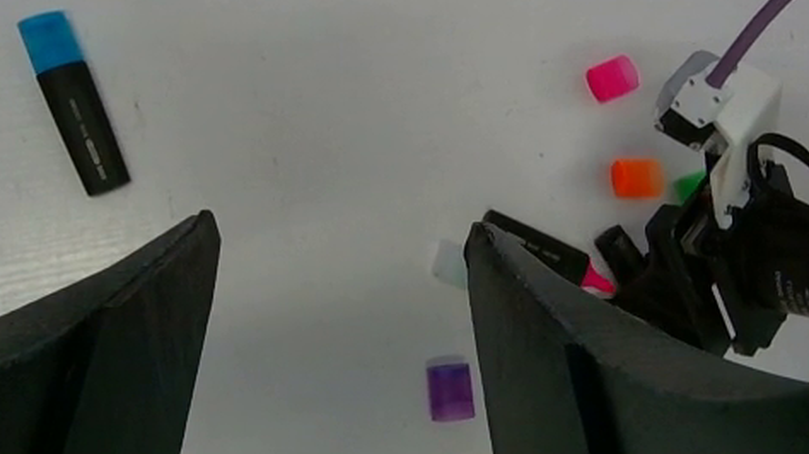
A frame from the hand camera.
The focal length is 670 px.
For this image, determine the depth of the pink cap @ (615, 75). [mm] 473 millimetres
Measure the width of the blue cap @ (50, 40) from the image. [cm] 2.6 centimetres
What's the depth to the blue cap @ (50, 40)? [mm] 369 millimetres
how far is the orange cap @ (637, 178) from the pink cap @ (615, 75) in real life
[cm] 7.4 centimetres
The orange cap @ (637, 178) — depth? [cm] 46.2 centimetres
